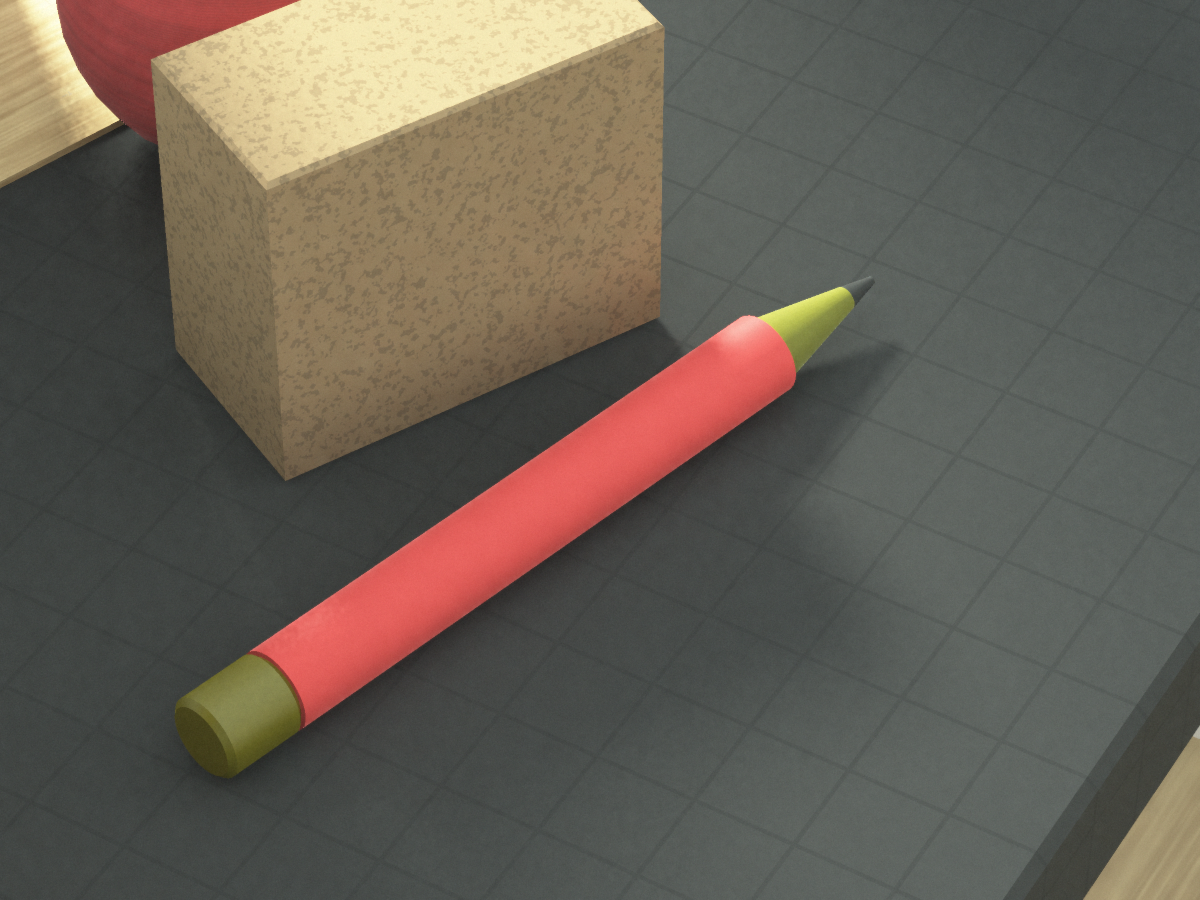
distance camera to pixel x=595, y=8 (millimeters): 714
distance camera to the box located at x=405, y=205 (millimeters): 704
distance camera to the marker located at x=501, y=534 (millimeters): 704
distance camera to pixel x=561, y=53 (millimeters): 707
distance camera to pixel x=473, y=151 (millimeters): 705
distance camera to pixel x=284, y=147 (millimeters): 691
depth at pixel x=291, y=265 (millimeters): 698
